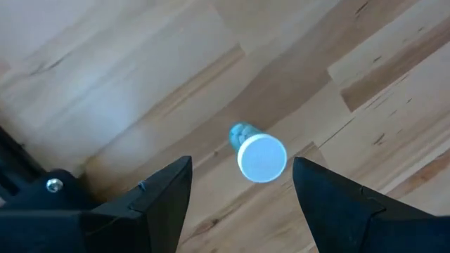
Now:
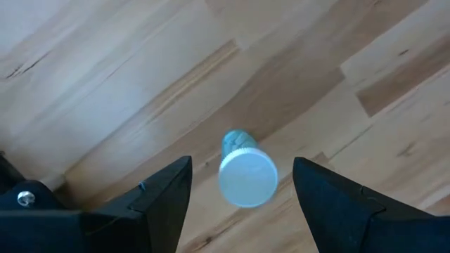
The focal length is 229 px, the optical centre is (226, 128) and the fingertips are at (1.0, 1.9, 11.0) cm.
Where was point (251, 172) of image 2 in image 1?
[265, 153]
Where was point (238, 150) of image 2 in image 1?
[253, 136]
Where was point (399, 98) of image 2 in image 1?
[373, 96]
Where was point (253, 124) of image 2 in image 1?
[256, 118]
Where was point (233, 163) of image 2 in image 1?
[251, 146]
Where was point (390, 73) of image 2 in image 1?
[367, 75]
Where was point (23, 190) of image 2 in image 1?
[52, 178]
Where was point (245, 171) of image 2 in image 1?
[260, 152]
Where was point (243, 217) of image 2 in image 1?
[246, 200]
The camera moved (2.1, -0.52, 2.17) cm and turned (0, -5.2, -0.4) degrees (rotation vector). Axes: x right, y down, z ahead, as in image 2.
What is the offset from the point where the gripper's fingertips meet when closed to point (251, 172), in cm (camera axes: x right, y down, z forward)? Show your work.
Same point in image 1: (265, 153)
Lens distortion: small
With the camera's turn undone = (265, 153) rotated by (0, 5.2, 0.4) degrees = (287, 154)
Shift in x = 287 − 251 = 36 px
Pixels from centre = 287 − 226 = 61 px
Depth = (focal length × move right − pixels from centre × move ahead) / shift = (229 × 2.1 − 61 × 2.17) / 36 = (480.9 − 132.37) / 36 = 348.53 / 36 = 9.7 cm
Right of the camera = (x − centre x) × depth / focal length = (251 − 226) × 9.7 / 229 = 1.1 cm
Down from the camera = (y − centre y) × depth / focal length = (172 − 128) × 9.7 / 229 = 1.9 cm
From the fingertips = (right, down, depth) − fingertips = (1.1, 1.9, 9.7) − (1.0, 1.9, 11.0) = (0.1, 0.0, -1.3) cm
Between the fingers? yes
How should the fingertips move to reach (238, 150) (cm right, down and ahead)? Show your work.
Same point in image 1: (253, 136)
Lens distortion: small
With the camera's turn undone = (253, 136) rotated by (0, 5.2, 0.4) degrees = (274, 136)
Shift in x = 274 − 238 = 36 px
Pixels from centre = 274 − 226 = 48 px
Depth = (focal length × move right − pixels from centre × move ahead) / shift = (229 × 2.1 − 48 × 2.17) / 36 = (480.9 − 104.16) / 36 = 376.74 / 36 = 10.5 cm
Right of the camera = (x − centre x) × depth / focal length = (238 − 226) × 10.5 / 229 = 0.6 cm
Down from the camera = (y − centre y) × depth / focal length = (150 − 128) × 10.5 / 229 = 1.0 cm
From the fingertips = (right, down, depth) − fingertips = (0.6, 1.0, 10.5) − (1.0, 1.9, 11.0) = (-0.4, -0.9, -0.5) cm
Between the fingers? maybe
